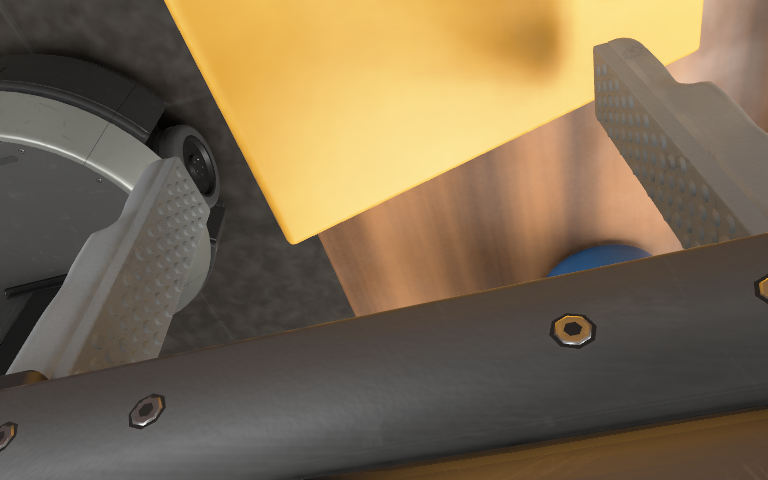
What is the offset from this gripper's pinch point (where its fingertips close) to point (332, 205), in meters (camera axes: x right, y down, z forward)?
(-0.014, 0.019, 0.001)

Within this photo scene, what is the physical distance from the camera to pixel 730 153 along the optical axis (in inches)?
3.60

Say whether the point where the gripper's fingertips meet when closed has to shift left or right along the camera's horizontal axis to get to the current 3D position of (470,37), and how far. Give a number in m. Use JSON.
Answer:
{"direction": "right", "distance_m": 0.022}

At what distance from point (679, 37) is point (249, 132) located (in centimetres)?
13.0

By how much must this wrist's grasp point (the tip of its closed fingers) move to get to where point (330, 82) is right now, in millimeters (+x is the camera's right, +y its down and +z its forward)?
(-13, -9, -17)

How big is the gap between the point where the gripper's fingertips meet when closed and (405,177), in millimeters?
13

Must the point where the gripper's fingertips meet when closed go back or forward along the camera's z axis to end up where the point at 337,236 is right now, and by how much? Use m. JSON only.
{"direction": "forward", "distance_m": 0.160}

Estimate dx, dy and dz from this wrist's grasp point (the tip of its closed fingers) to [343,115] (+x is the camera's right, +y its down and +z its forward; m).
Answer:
(-0.010, -0.003, -0.012)

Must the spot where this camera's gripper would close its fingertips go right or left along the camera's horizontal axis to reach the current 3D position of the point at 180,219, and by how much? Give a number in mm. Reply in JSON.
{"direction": "left", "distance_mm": 53}

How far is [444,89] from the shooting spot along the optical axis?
0.145 m

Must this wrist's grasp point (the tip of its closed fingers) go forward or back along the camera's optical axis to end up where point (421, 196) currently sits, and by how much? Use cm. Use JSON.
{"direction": "forward", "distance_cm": 14.4}

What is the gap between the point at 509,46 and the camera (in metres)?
0.146

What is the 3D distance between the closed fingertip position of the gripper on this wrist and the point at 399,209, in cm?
15.0

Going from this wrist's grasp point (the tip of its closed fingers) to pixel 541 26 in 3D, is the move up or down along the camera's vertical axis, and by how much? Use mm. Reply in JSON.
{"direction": "up", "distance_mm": 28}

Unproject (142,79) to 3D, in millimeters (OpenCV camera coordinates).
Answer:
(-450, -299, 1037)

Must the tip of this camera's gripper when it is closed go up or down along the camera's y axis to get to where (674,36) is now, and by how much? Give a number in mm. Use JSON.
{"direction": "up", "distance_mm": 32}

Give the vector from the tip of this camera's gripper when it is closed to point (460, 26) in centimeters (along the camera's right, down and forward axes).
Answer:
(1.9, -2.5, -1.2)

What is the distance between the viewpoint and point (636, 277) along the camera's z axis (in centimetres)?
6.2

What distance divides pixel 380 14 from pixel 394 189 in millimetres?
47

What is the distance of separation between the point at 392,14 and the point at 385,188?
4.6 cm
